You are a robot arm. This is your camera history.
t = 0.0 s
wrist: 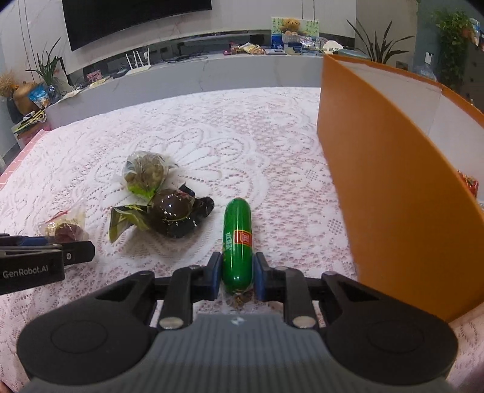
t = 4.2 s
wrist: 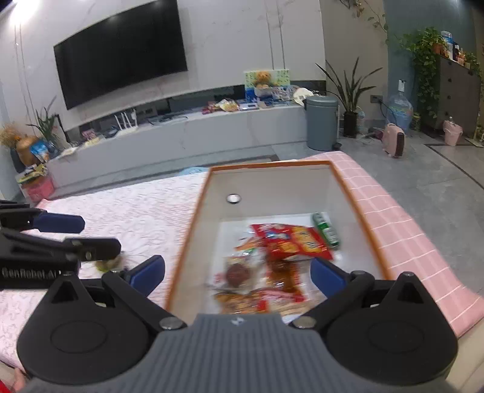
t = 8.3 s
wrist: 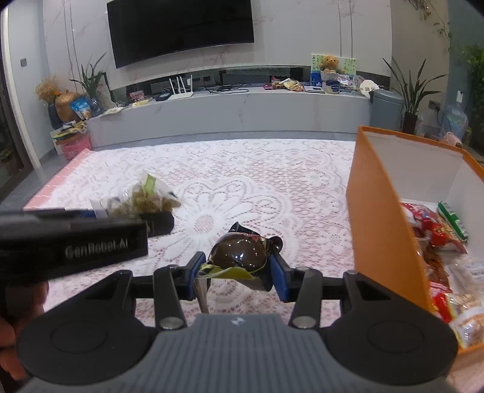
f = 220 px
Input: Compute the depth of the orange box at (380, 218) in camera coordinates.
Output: About 17.7 cm from the camera.
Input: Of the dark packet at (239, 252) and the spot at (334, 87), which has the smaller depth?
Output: The dark packet at (239, 252), I think.
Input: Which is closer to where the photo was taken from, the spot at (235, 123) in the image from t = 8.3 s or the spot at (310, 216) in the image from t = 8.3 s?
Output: It looks like the spot at (310, 216) in the image from t = 8.3 s is nearer.
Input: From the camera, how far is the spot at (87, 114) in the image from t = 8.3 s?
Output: Around 171.0 cm.
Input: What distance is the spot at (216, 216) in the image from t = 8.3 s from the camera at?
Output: The spot at (216, 216) in the image from t = 8.3 s sits about 33.1 cm away.
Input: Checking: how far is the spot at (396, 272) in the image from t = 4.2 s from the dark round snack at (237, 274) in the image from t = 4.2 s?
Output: Roughly 26.3 cm.
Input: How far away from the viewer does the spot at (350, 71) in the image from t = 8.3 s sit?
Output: Looks like 148.0 cm.
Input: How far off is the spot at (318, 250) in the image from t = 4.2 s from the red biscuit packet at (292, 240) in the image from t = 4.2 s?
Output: They're about 4.5 cm apart.
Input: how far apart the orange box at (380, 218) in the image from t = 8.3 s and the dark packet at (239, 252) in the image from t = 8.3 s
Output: The distance is about 13.7 cm.
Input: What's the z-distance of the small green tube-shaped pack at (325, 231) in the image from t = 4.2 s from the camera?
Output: That's 37.0 cm.
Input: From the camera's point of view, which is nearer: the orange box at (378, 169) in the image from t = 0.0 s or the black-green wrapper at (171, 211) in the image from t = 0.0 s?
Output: That's the orange box.
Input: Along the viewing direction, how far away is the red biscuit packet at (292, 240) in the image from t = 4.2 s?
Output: It's 34.1 cm away.
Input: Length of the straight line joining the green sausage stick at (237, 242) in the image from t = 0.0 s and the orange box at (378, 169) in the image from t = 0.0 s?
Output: That's roughly 10.5 cm.
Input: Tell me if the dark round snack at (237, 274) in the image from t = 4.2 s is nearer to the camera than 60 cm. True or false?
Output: True.
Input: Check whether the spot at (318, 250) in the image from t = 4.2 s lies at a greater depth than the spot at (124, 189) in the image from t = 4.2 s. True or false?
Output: False.
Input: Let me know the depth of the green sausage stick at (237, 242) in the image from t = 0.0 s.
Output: Close to 14.3 cm.
